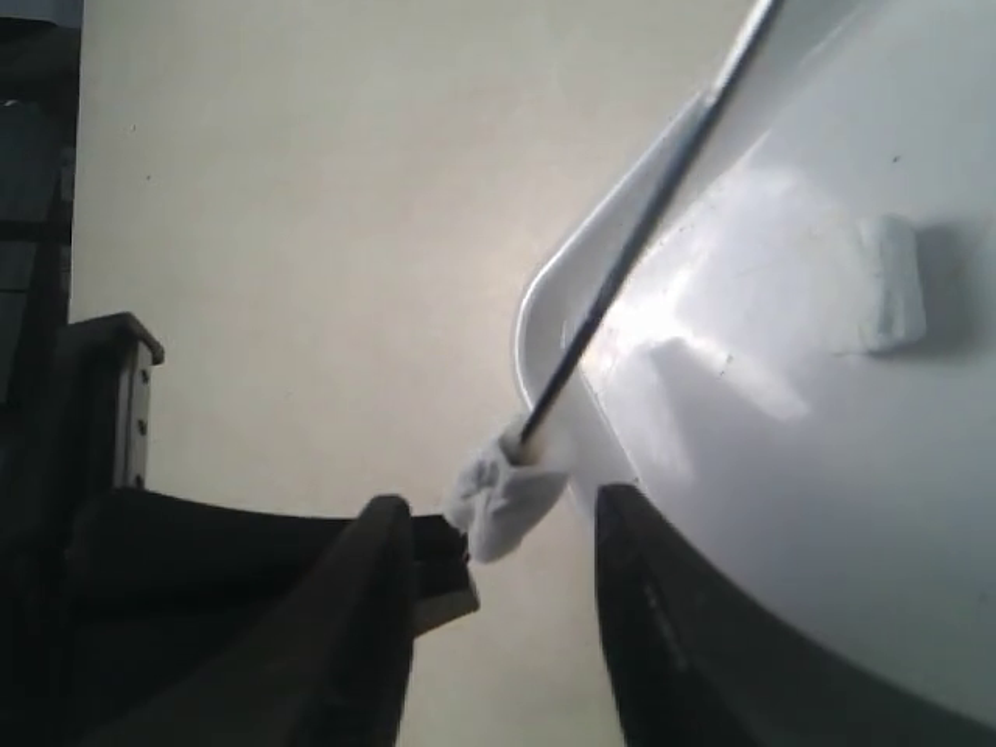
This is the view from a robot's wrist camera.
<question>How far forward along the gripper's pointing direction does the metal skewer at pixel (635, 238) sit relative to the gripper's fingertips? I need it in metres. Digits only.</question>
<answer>0.11</answer>
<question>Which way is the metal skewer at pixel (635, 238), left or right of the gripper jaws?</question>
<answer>right</answer>
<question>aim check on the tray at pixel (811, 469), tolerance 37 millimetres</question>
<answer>No.</answer>
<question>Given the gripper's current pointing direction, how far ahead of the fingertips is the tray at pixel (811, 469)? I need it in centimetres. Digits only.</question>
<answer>6</answer>
